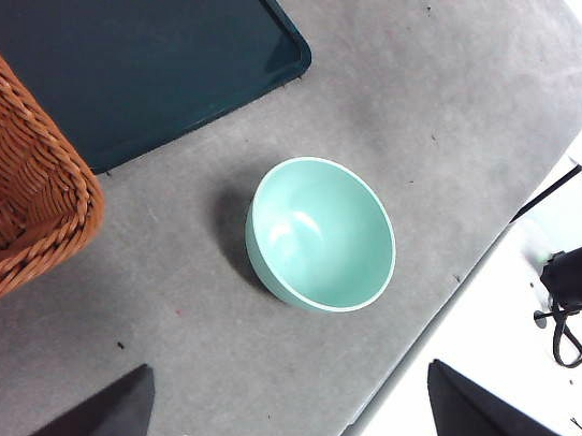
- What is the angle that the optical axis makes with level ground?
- 53 deg
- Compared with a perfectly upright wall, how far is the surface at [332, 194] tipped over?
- 25 deg
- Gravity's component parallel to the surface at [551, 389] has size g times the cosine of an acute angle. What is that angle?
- 90 deg
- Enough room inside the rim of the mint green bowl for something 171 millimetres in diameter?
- no
